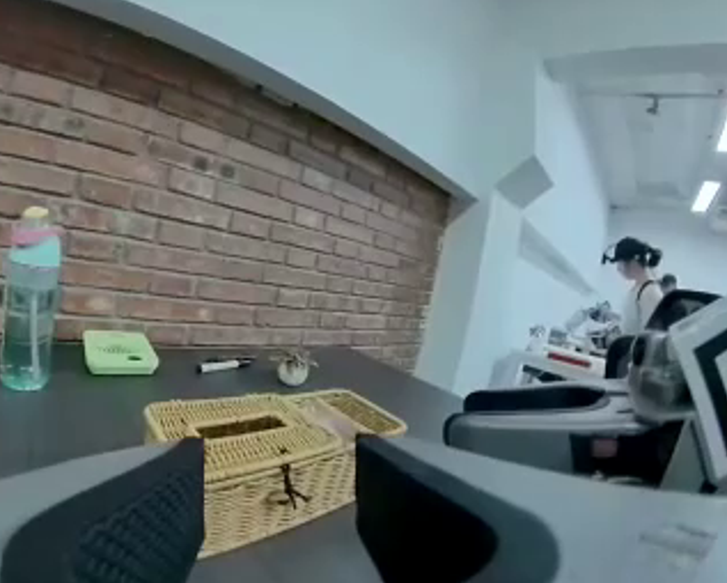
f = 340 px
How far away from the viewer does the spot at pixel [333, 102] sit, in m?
About 0.80 m.
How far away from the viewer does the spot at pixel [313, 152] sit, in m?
About 0.94 m.
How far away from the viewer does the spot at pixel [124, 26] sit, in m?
About 0.50 m.
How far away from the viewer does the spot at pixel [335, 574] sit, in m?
About 0.28 m.
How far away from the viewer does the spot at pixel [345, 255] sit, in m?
About 1.12 m.
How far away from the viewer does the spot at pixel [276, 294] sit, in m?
About 0.95 m.
